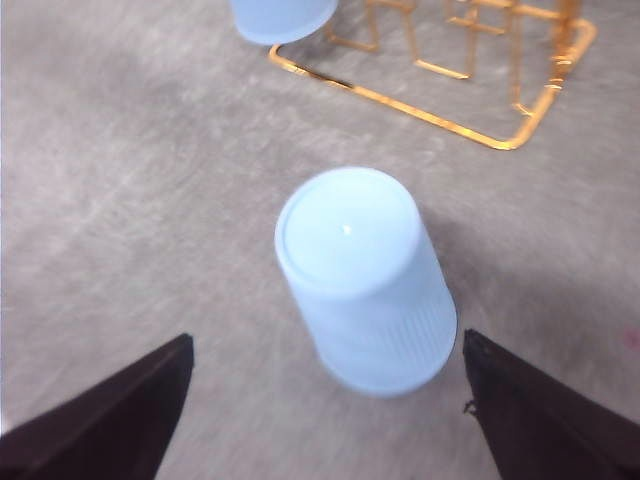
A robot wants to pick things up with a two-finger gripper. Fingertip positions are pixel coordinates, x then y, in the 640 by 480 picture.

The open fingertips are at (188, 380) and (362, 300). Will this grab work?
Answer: No

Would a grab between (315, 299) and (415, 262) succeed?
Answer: No

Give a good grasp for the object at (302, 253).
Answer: [[278, 315], [454, 246]]

